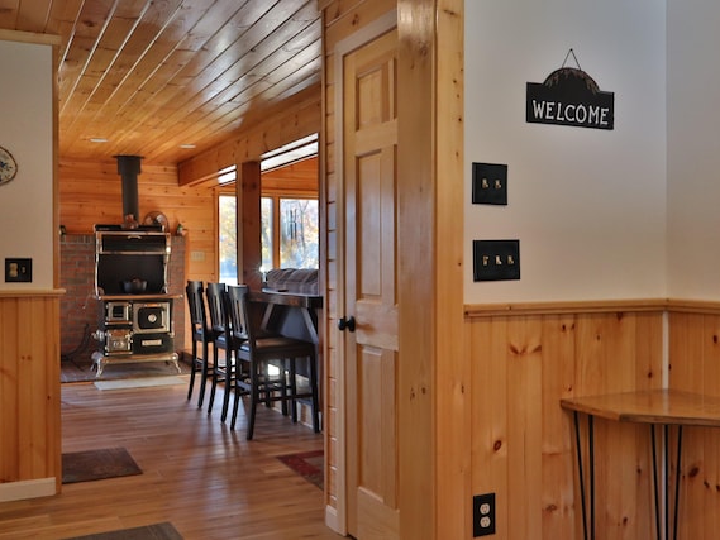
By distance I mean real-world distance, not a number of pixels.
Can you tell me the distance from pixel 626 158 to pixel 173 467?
10.1 feet

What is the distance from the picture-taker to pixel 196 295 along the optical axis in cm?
647

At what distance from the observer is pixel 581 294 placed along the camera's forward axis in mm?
2577

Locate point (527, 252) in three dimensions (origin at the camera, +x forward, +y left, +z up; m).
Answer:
(2.48, -0.55, 0.06)

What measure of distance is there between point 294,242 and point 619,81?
7.73 meters

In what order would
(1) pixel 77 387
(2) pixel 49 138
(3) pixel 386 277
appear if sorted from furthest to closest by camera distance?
(1) pixel 77 387 → (2) pixel 49 138 → (3) pixel 386 277

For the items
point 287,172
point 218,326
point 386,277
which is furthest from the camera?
point 287,172

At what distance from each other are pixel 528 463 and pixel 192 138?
18.8 ft

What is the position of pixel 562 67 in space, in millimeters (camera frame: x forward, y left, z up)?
(2516, -675, 675)

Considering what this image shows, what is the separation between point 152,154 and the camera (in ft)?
28.2

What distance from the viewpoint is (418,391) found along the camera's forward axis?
2.41m

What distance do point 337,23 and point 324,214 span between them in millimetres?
870

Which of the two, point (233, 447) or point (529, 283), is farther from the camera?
point (233, 447)

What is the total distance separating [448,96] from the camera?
7.63 ft

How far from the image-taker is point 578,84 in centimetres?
254

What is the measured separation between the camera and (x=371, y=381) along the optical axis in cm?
309

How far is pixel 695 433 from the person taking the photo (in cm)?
253

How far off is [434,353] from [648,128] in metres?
1.14

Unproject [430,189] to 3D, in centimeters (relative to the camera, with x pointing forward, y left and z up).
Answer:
(232, -22, 25)

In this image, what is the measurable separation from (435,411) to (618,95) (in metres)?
1.26

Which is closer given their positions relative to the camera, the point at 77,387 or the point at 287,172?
the point at 77,387

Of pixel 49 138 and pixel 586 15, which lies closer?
pixel 586 15

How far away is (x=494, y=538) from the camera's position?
2461 millimetres
